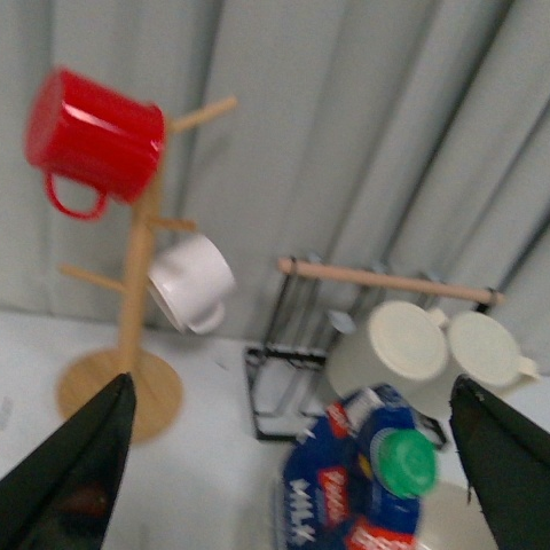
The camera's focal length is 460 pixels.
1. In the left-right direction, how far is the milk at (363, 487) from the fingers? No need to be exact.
Right by 0.06 m
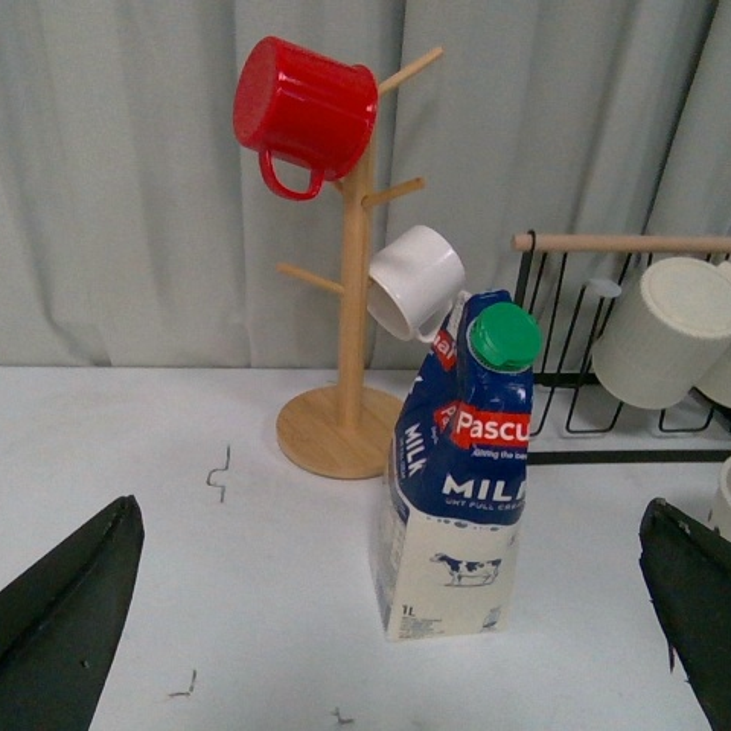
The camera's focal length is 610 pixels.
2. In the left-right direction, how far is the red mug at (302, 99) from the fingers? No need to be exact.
Left by 0.02 m
